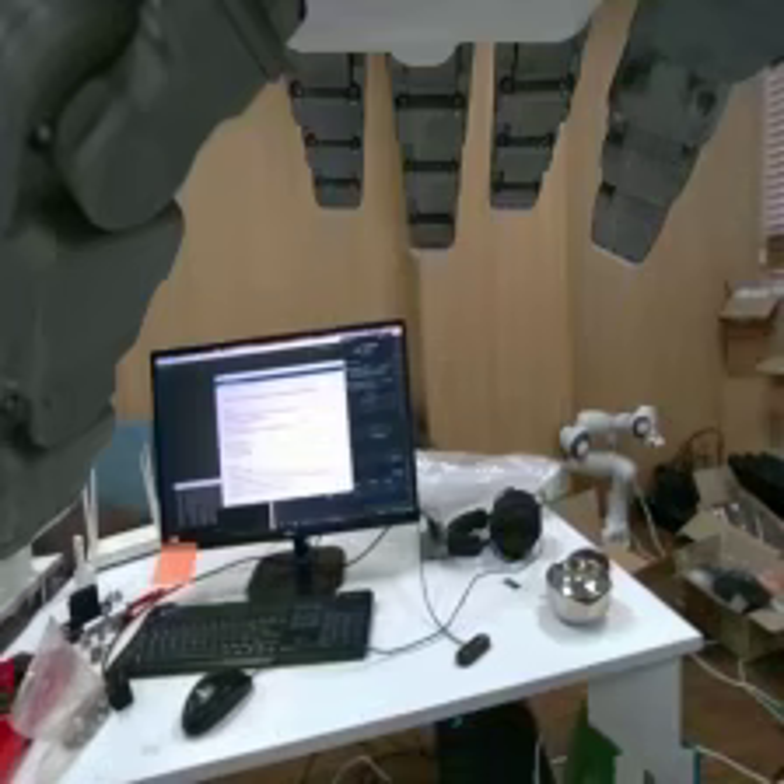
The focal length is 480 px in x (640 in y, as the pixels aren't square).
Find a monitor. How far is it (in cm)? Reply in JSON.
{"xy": [292, 439], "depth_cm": 101.6}
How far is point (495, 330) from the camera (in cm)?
260.4
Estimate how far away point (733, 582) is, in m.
1.866
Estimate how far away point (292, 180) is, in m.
2.641
